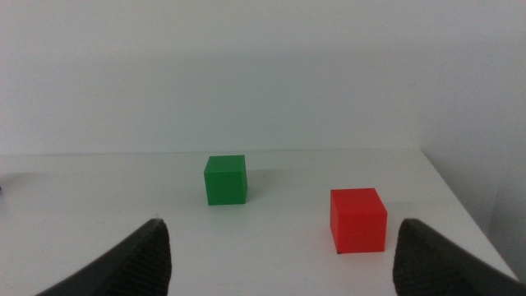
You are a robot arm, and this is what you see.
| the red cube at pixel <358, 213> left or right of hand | right |
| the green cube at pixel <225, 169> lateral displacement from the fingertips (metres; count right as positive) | -0.057 |
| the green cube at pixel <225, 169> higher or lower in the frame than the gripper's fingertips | higher |
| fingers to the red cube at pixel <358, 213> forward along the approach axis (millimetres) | 229 |
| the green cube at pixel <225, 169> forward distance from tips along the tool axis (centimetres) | 34.4 |
